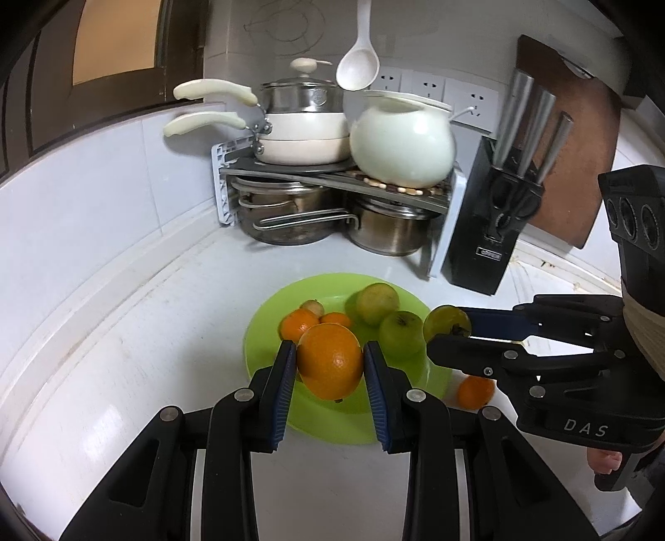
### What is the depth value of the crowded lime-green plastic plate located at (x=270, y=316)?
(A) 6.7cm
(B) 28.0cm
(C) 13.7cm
(B) 28.0cm

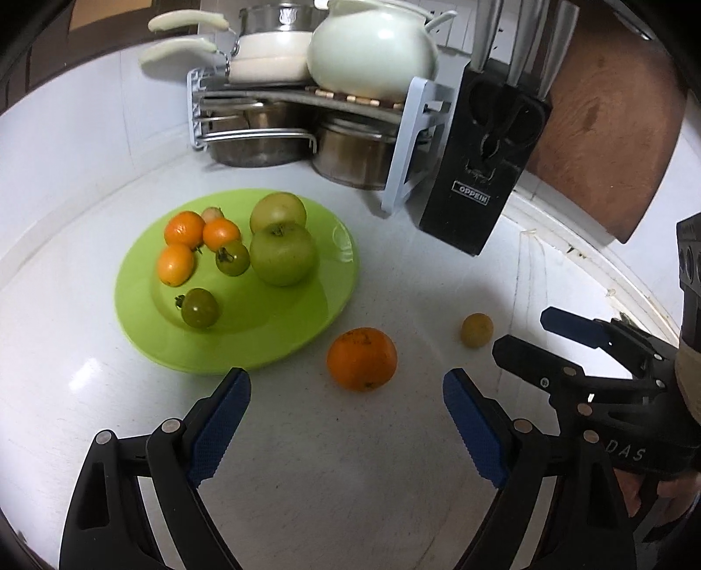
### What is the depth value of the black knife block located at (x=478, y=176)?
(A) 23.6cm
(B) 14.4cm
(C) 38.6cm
(A) 23.6cm

